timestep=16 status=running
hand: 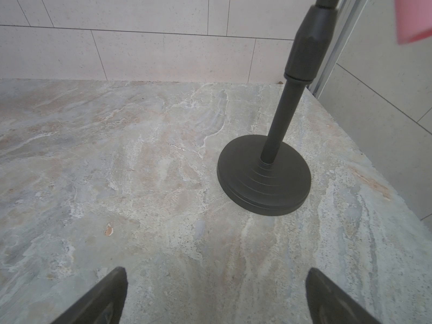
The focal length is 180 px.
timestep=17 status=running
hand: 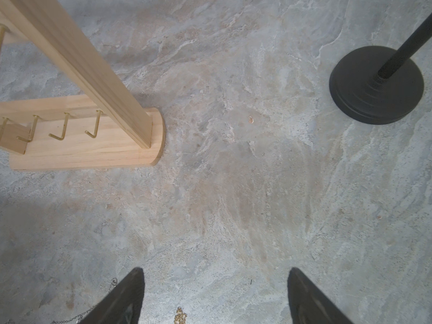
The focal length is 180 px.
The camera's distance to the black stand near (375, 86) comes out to ten inches.
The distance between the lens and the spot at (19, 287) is ten inches.
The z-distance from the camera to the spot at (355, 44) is twelve inches.
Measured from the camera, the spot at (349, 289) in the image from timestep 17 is eight inches away.
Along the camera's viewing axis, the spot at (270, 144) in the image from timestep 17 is eleven inches out.
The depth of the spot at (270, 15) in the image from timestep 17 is thirteen inches.
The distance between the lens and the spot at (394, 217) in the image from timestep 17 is nine inches.
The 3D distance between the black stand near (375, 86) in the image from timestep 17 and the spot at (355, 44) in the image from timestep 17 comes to four inches.
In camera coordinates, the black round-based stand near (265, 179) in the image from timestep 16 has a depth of eight inches.
